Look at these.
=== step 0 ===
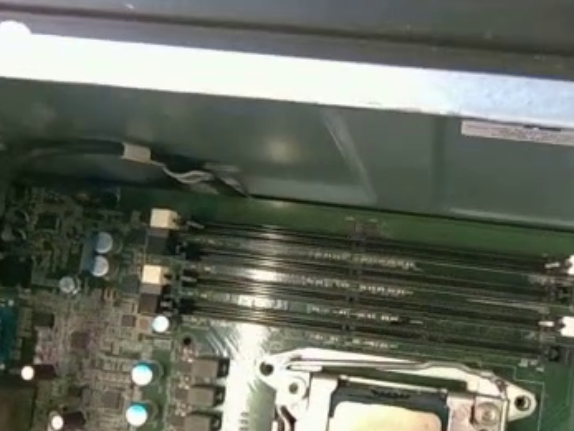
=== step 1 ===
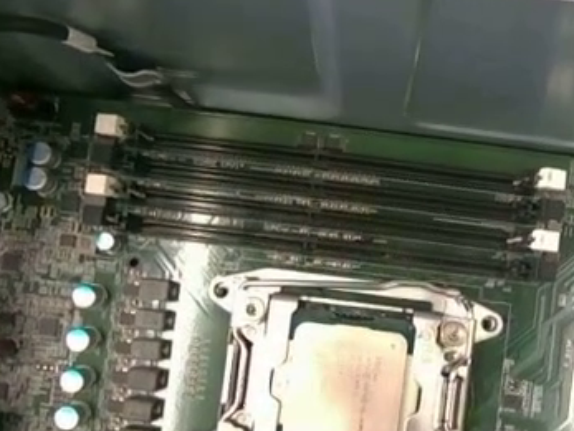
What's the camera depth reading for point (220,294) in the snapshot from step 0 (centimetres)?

25.3 centimetres

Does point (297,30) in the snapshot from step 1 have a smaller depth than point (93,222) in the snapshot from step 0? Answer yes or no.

yes

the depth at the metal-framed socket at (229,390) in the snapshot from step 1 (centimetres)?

22.6 centimetres

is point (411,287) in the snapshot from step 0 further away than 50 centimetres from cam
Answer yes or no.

no

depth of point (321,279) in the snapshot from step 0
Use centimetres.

24.6 centimetres

